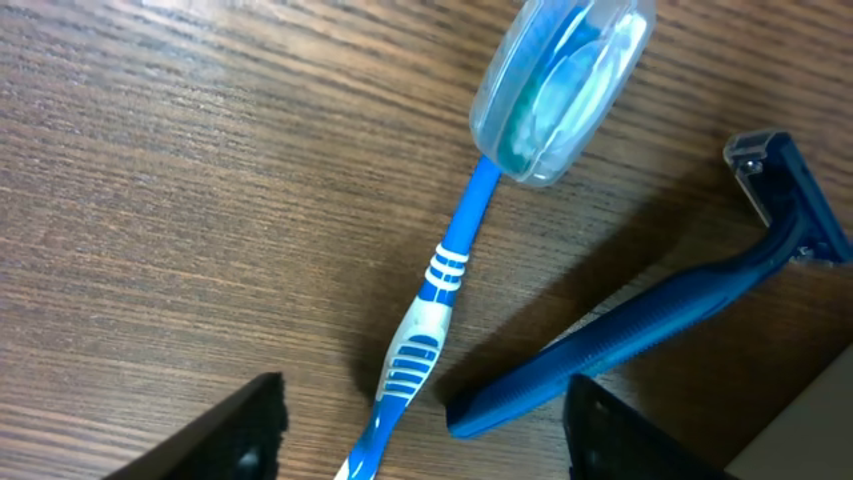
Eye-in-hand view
Input: Which way do you tap the razor handle @ x=627, y=339, right or left in this view, to close the gap between it and the toothbrush handle @ x=420, y=348?
Output: left
Input: To crop the toothbrush handle @ x=420, y=348 out of this picture while leaving the razor handle @ x=627, y=339 in, which edge, right or left, should the crop come from?
Output: left
